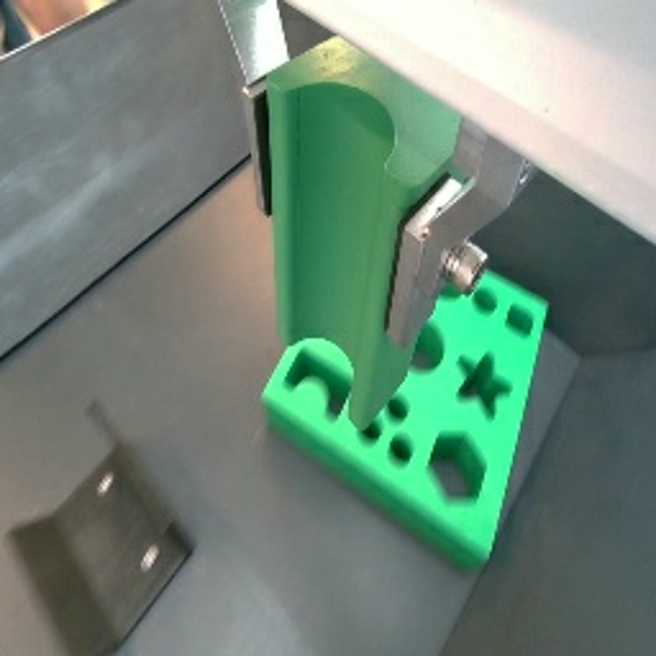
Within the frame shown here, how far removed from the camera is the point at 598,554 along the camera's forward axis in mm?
317

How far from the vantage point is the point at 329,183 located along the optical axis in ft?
0.487

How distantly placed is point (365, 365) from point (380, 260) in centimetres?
3.9

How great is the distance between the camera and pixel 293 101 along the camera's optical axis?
133mm

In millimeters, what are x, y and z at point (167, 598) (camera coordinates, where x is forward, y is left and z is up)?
(360, 139, -184)

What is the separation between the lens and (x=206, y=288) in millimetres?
510

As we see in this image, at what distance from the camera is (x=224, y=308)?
49.8 cm

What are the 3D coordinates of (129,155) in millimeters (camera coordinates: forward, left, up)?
(526, 253, 172)

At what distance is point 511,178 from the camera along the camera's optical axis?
0.291 ft

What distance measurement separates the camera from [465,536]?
1.110ft

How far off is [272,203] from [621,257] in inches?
16.25

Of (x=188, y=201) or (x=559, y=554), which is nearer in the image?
(x=559, y=554)

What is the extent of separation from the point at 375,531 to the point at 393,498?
39 millimetres

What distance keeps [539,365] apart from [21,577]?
0.561 metres

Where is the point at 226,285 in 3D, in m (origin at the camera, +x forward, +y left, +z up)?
(0.513, 0.120, 0.041)

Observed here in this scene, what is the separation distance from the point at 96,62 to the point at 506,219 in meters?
0.534

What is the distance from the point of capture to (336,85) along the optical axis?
131 millimetres

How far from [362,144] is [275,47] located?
0.138 feet

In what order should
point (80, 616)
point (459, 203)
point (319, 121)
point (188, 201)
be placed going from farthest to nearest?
1. point (188, 201)
2. point (80, 616)
3. point (319, 121)
4. point (459, 203)

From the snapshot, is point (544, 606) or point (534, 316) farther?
point (534, 316)

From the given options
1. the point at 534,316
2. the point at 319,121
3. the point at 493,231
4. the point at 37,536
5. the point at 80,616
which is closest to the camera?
the point at 319,121

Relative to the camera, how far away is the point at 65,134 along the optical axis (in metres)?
0.490

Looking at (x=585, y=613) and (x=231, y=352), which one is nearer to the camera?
(x=585, y=613)
